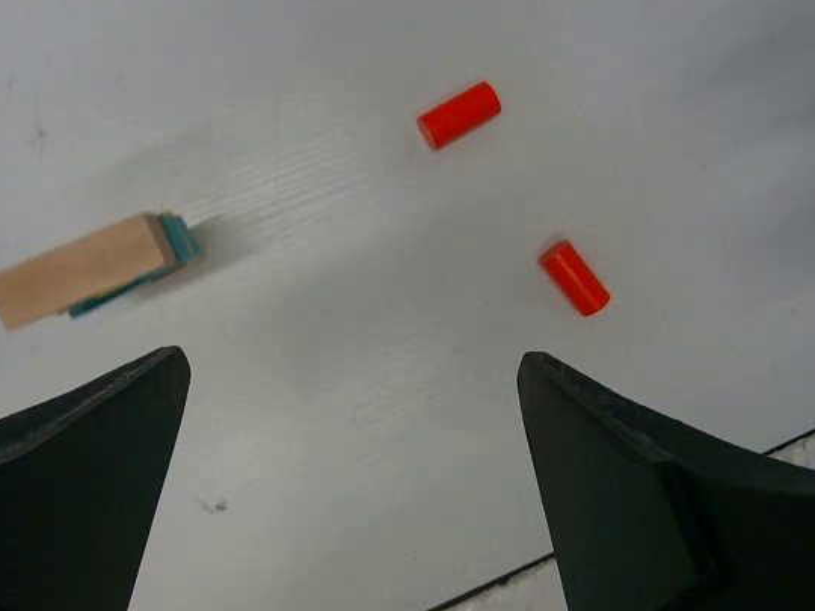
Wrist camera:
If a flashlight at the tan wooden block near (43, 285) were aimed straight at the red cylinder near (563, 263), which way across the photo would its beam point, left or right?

right

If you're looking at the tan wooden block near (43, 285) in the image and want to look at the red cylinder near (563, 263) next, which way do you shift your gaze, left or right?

right

